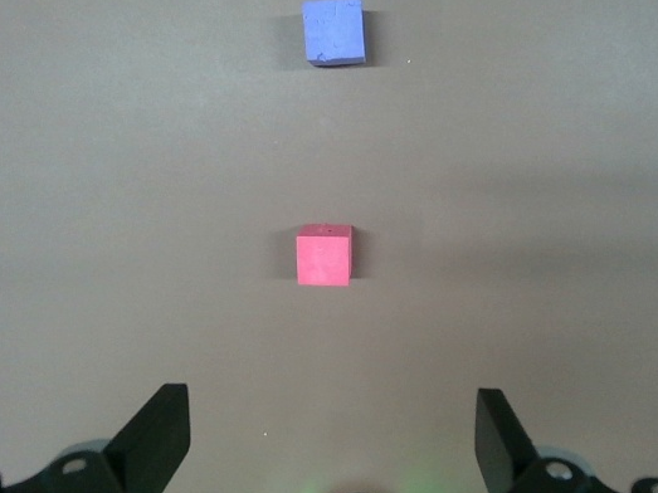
(1) The pinkish-red matte cube @ 322,244 doesn't move. Which direction in the frame, up or down, does the bluish-purple cube @ 332,22 have to travel to reach it?
Solution: down
(2) Tell me if the pinkish-red matte cube @ 322,244 is on the left or right side of the fingertips as seen in the image.
Solution: left
(3) Which way along the left-right axis of the frame is the bluish-purple cube @ 332,22 from the hand?
Solution: left
(4) Does a 500 mm forward stroke of the gripper carry the fingertips past the pinkish-red matte cube @ 322,244?
Solution: Yes.
(5) Would the fingertips end up short of the bluish-purple cube @ 332,22 if the gripper moved forward exactly 200 mm?
Solution: Yes.
